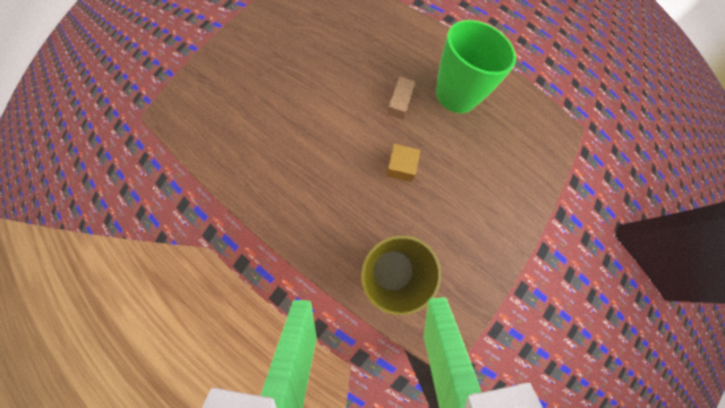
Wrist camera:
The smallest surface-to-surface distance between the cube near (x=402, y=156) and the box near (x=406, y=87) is 2.3 in.
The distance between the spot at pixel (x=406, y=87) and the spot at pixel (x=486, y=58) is 5.3 in.
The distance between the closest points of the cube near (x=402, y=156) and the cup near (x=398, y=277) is 3.7 in.
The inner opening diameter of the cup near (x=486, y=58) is 3.5 in.
